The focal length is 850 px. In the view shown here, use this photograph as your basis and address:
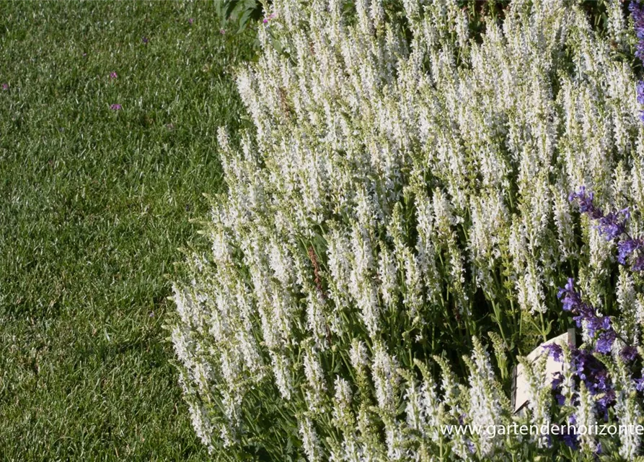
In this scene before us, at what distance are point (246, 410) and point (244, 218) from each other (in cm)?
103

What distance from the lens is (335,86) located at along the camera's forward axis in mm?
4777

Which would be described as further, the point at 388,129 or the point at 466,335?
the point at 388,129

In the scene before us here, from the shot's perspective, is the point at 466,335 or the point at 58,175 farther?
the point at 58,175

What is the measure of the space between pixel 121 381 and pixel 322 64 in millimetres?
2197

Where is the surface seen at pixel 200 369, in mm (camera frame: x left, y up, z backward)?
(440, -498, -3084)

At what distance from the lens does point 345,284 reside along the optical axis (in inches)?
122

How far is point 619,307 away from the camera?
118 inches

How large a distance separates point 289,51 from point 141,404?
266cm

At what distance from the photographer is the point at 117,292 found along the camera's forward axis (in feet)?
14.5

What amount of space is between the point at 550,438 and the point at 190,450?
1631mm

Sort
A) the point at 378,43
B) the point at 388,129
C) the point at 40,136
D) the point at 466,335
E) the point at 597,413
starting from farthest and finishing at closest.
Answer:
the point at 40,136 > the point at 378,43 > the point at 388,129 > the point at 466,335 > the point at 597,413

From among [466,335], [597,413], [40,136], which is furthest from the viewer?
[40,136]

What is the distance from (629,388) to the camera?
2383mm

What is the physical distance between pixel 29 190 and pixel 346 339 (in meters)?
2.87

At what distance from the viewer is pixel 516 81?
428 cm

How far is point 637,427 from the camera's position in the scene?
7.43 feet

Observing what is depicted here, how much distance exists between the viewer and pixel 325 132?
4398 mm

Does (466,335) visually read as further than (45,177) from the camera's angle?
No

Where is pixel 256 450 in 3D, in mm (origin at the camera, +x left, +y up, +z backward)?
(245, -820, -3191)

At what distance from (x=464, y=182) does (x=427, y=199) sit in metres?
0.30

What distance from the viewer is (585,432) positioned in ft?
7.29

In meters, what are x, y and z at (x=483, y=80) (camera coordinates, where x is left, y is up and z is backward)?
(-0.81, 0.76, -4.31)
